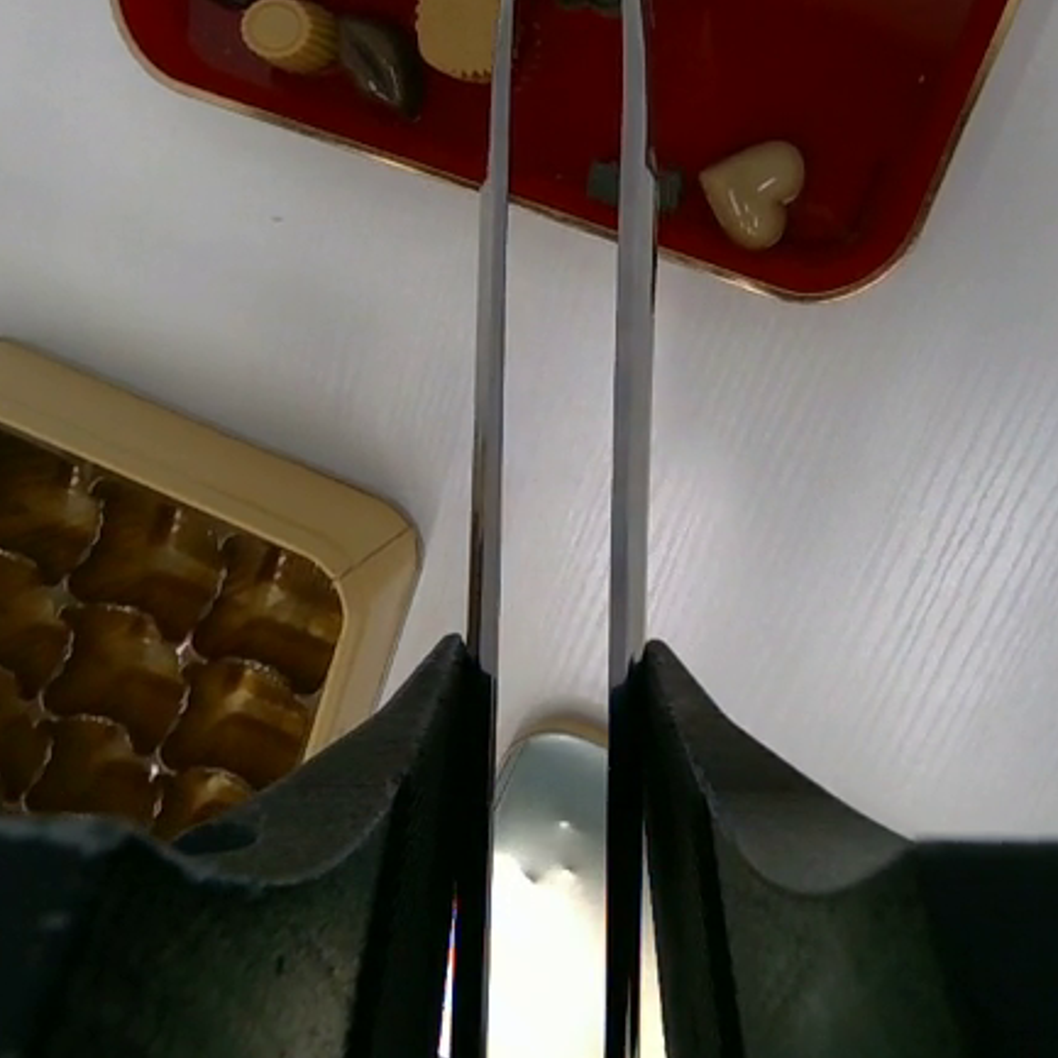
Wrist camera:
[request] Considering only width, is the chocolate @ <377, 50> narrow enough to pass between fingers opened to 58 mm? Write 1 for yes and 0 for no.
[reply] 1
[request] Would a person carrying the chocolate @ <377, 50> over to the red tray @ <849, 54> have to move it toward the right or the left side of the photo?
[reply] Right.
